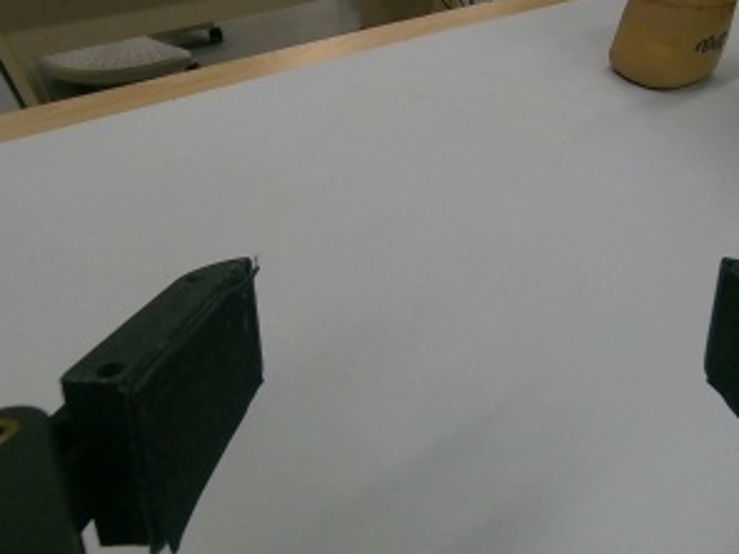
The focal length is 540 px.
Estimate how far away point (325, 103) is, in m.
0.384
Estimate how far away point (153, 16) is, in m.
1.279
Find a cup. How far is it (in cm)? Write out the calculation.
Pixel: (675, 31)
Opposite edges: (628, 1), (728, 35)
Size in the image = √((728 - 628)² + (35 - 1)²) = 106 px
Real size ≈ 7.4 cm
Distance = focal length × real size / size in the image = 540 × 7.4 / 106 = 37.7 cm
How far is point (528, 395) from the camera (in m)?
0.205
